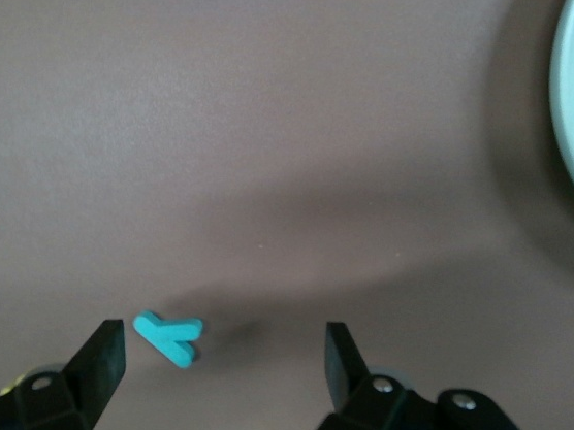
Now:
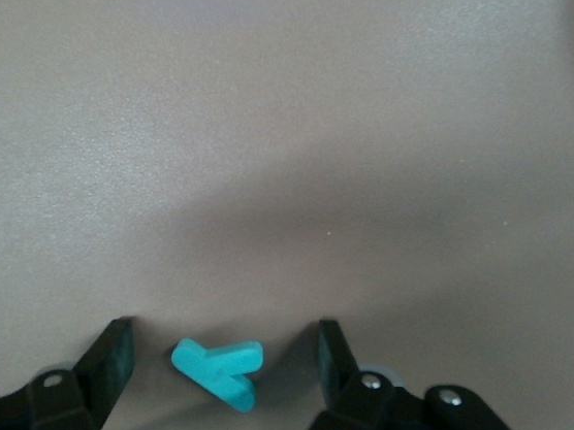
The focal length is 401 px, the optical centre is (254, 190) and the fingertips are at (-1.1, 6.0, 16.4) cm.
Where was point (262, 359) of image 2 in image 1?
[201, 330]
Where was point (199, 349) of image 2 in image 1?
[155, 319]
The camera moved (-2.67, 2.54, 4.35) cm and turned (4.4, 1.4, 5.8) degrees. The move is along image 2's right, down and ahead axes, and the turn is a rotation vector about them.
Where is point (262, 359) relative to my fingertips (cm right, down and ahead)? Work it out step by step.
In image 1: (201, 330)
Lens distortion: small
With the camera's turn undone = (201, 330) rotated by (-4.4, -1.4, -5.8) degrees = (206, 371)
Disparity in x = 206 − 262 = -56 px
Pixels from centre = 206 − 254 = -48 px
Depth = (focal length × move right − pixels from centre × move ahead) ÷ disparity = (401 × (-2.67) − (-48) × 4.35) ÷ (-56) = (-1070.67 − (-208.8)) ÷ (-56) = -861.87 ÷ (-56) = 15.4 cm
Right of the camera = (x − centre x) × depth ÷ focal length = (262 − 254) × 15.4 ÷ 401 = 0.3 cm
Down from the camera = (y − centre y) × depth ÷ focal length = (359 − 190) × 15.4 ÷ 401 = 6.5 cm
From the fingertips = (right, down, depth) − fingertips = (0.3, 6.5, 15.4) − (-1.1, 6.0, 16.4) = (1.4, 0.5, -1.0) cm
If I closed now, would that point be between the fingertips? yes
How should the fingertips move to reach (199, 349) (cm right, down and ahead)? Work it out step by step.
In image 1: (155, 319)
Lens distortion: small
With the camera's turn undone = (155, 319) rotated by (-4.4, -1.4, -5.8) degrees = (157, 365)
Disparity in x = 157 − 199 = -42 px
Pixels from centre = 157 − 254 = -97 px
Depth = (focal length × move right − pixels from centre × move ahead) ÷ disparity = (401 × (-2.67) − (-97) × 4.35) ÷ (-42) = (-1070.67 − (-421.95)) ÷ (-42) = -648.72 ÷ (-42) = 15.4 cm
Right of the camera = (x − centre x) × depth ÷ focal length = (199 − 254) × 15.4 ÷ 401 = -2.1 cm
Down from the camera = (y − centre y) × depth ÷ focal length = (349 − 190) × 15.4 ÷ 401 = 6.1 cm
From the fingertips = (right, down, depth) − fingertips = (-2.1, 6.1, 15.4) − (-1.1, 6.0, 16.4) = (-1.0, 0.1, -1.0) cm
If I closed now, would that point be between the fingertips? yes
